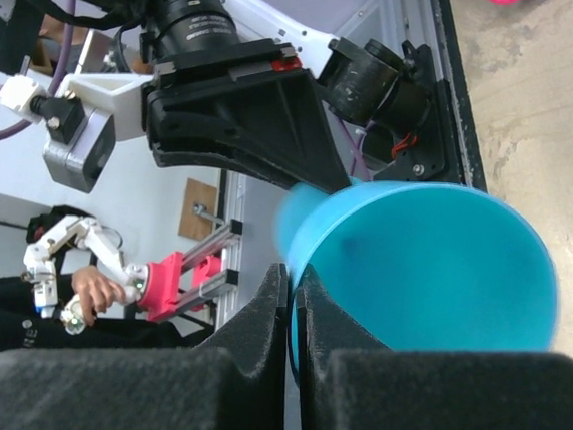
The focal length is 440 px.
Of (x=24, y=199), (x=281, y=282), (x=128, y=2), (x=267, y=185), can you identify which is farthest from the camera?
(x=24, y=199)

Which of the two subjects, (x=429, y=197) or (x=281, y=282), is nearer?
(x=281, y=282)

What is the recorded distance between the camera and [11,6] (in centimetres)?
102.7

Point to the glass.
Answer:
[427,268]

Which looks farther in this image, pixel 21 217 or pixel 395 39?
pixel 21 217

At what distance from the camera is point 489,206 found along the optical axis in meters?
0.140

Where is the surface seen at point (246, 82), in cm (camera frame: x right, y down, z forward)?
(-2.3, -7.7, 25.7)

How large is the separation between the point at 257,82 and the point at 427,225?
0.484 ft

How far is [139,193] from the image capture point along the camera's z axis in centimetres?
308.9

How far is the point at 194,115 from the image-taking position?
9.63 inches

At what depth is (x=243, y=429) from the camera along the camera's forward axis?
0.047m

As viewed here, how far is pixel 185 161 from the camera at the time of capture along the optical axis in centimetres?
28.2

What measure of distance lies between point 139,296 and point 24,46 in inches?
26.32

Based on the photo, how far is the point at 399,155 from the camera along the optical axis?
1.832ft

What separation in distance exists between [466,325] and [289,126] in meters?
0.161

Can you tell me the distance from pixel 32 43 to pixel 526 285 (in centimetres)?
125.1

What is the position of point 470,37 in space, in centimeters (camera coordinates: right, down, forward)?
(22.3, -21.5, 52.3)

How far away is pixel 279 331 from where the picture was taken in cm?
8.5
